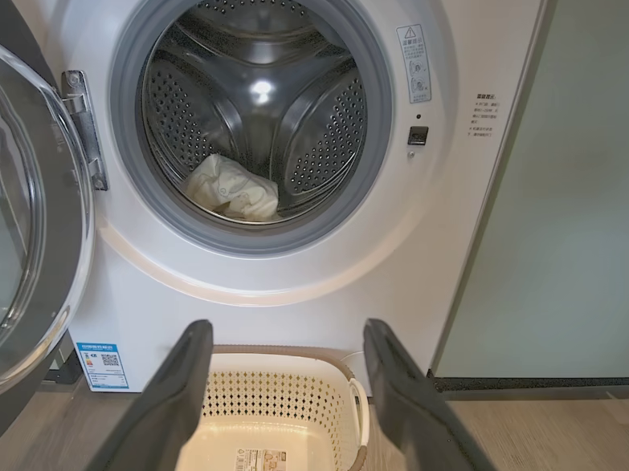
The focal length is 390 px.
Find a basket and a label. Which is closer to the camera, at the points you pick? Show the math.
Basket: pixel (271, 460), depth ≈ 62.3 cm
Label: pixel (410, 34), depth ≈ 40.4 cm
Depths: 40.4 < 62.3
Answer: label
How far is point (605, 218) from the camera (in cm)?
51.0
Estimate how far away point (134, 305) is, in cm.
59.3
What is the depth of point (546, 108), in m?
0.432
